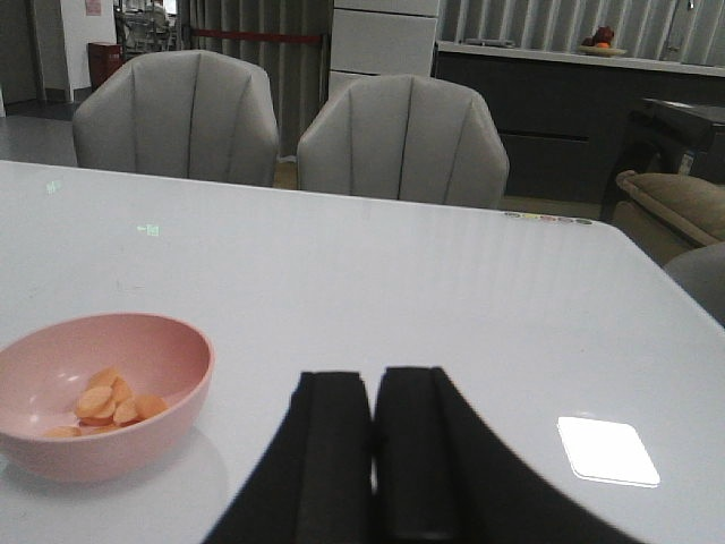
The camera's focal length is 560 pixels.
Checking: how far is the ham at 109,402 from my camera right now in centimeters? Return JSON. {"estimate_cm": 37.3}
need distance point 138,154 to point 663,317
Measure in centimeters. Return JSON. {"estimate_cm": 120.8}
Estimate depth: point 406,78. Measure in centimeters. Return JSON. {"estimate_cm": 134.2}
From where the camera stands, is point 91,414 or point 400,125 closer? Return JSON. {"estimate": "point 91,414"}
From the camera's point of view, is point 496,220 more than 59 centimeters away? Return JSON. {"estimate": true}
